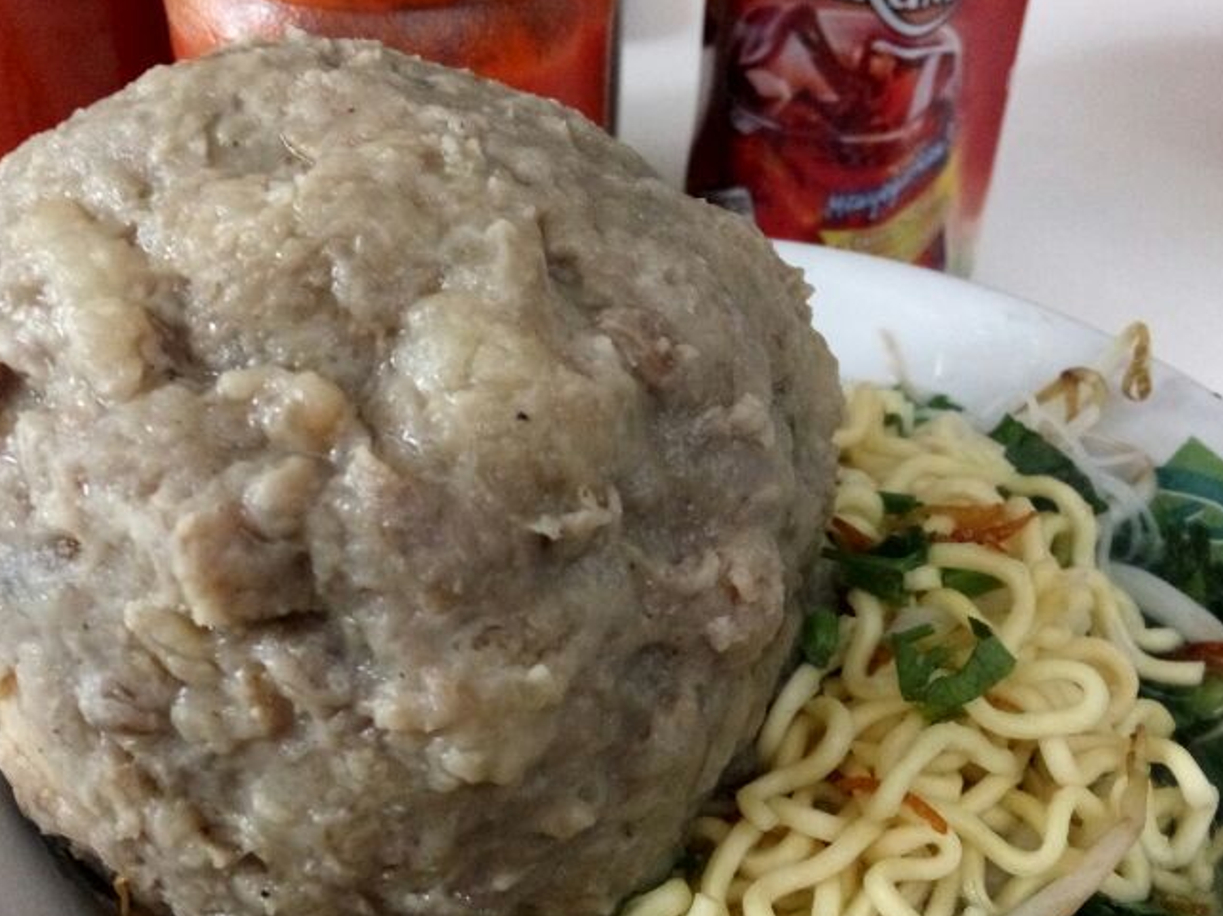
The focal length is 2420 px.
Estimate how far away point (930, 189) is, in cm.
45.9
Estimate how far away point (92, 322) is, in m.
0.280
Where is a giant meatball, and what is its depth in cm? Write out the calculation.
Position in the image: (370, 492)
Endpoints: (12, 160), (694, 810)
Apparent size = √((694 - 12)² + (810 - 160)²) = 942 px
True size ≈ 11.3 cm
Depth = focal length · true size / apparent size = 2420 · 11.3 / 942 = 29.0 cm
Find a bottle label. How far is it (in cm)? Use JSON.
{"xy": [869, 4], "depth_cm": 43.1}
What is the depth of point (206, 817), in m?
0.291
